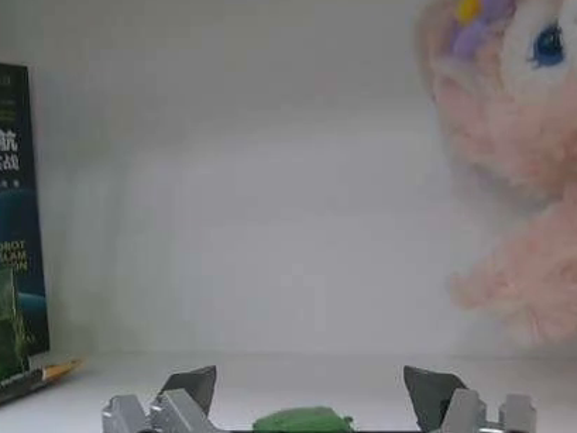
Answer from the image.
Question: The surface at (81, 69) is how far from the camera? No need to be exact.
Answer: 41 cm

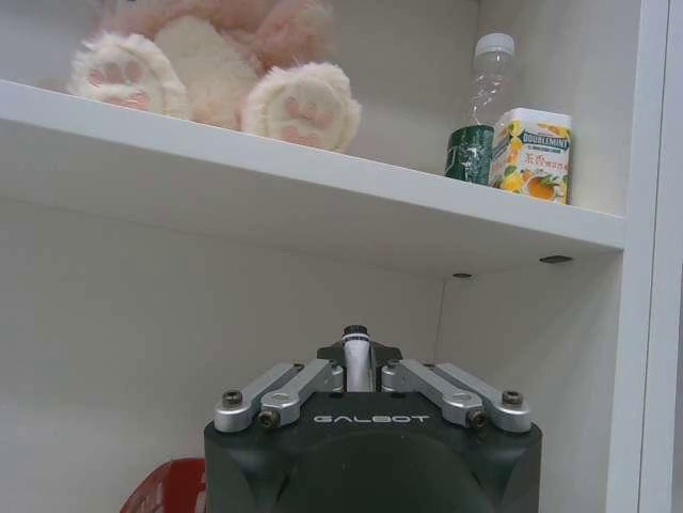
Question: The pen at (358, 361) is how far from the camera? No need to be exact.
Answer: 17 cm

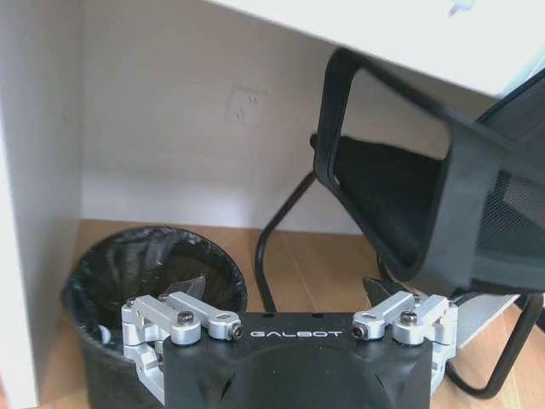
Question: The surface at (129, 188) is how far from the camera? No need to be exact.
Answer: 79 cm

